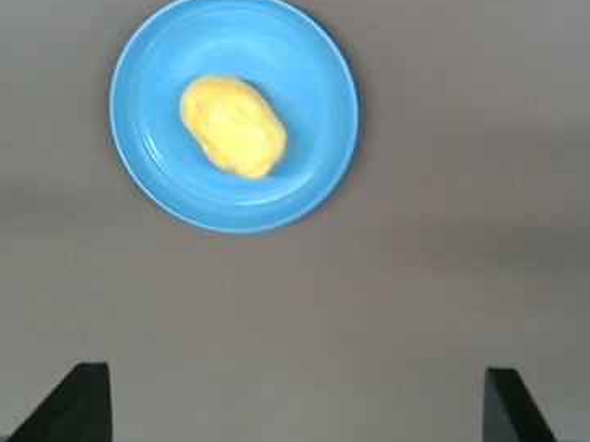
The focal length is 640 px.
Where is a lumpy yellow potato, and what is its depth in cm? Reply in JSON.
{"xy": [235, 127], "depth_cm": 47.9}
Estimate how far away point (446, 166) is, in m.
0.54
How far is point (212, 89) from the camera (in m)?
0.48
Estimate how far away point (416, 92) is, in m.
0.53
